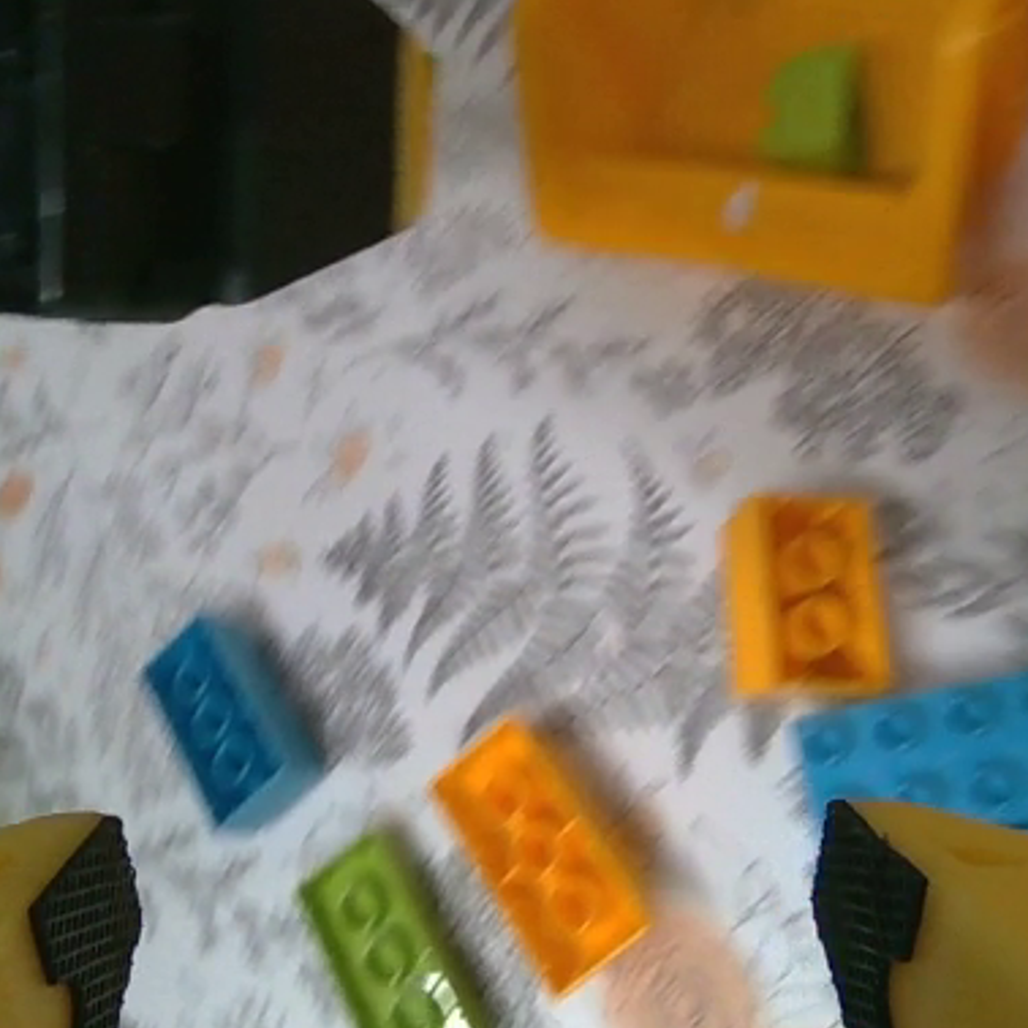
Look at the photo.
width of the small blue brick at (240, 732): 3.7 cm
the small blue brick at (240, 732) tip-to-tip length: 6.6 cm
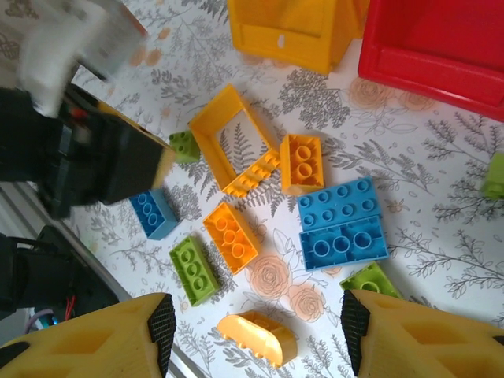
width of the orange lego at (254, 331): 2.9 cm
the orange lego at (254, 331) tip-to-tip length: 6.4 cm
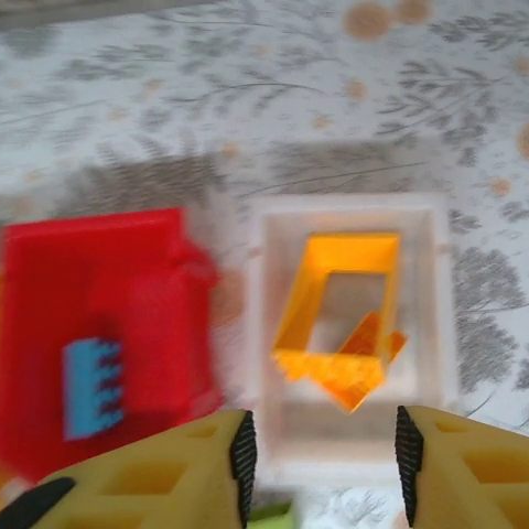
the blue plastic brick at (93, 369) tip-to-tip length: 6.4 cm
